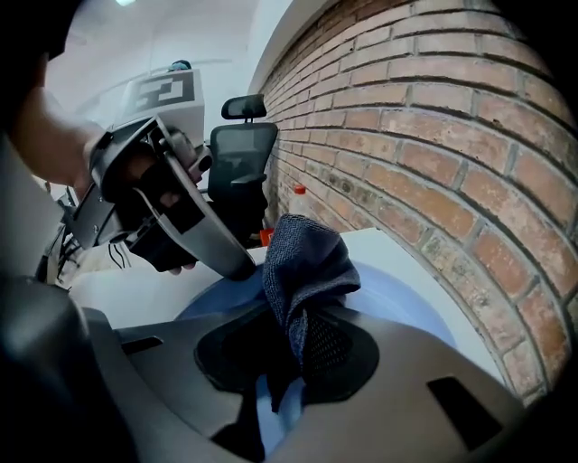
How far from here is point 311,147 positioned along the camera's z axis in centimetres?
46.3

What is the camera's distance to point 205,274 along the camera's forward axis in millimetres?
151

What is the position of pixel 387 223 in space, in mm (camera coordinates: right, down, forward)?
(202, -20, 244)

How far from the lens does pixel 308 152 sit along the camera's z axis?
1.590ft

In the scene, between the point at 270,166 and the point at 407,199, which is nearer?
the point at 407,199

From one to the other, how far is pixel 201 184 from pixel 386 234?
8.156 ft

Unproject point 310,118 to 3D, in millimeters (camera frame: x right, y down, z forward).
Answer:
(80, -436, 427)

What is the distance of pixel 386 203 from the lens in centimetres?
24.0

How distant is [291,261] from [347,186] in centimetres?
32.4

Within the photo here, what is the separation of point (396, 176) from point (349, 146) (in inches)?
6.05

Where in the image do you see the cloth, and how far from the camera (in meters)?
[302, 263], 0.094 meters

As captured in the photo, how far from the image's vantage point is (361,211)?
307 mm

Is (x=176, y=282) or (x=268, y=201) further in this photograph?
(x=268, y=201)

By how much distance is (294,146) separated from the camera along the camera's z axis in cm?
58.3

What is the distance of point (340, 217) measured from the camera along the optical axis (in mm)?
385

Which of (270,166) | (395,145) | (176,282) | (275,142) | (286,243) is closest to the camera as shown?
(286,243)

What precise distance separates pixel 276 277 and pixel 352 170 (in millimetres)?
336

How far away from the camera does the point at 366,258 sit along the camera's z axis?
7.68 inches
